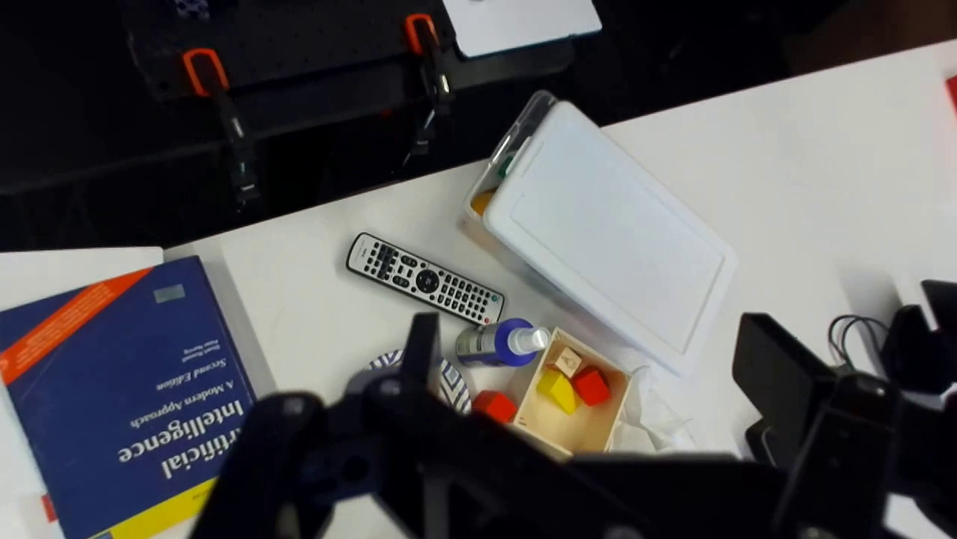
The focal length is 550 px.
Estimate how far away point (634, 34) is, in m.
2.023
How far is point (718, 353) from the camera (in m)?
0.888
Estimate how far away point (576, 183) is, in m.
0.680
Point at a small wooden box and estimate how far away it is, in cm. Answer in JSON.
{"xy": [566, 435], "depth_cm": 75.2}
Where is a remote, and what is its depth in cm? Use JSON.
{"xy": [383, 263], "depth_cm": 67.5}
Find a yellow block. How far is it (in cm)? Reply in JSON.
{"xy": [553, 386], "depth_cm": 73.9}
